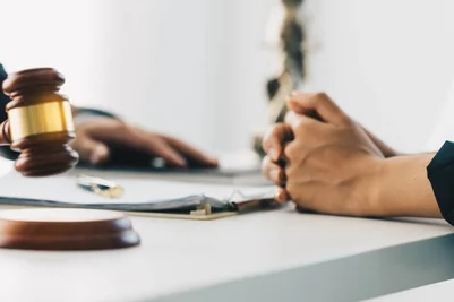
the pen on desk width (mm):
13
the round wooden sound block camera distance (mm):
936
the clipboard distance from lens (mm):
1104
